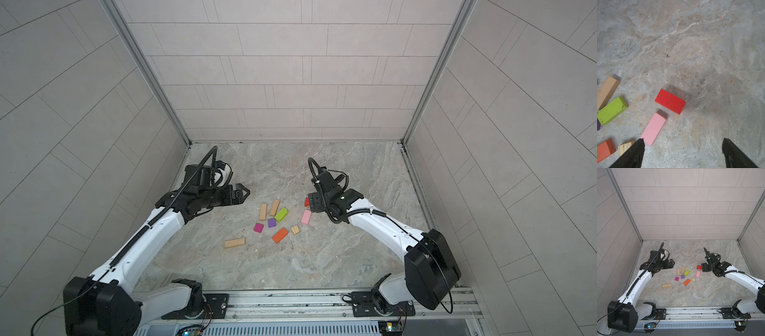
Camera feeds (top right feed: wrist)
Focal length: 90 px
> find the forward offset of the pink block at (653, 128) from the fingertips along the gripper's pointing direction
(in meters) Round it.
0.09 m.
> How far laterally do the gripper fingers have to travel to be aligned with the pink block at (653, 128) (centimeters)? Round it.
Left: 6 cm.
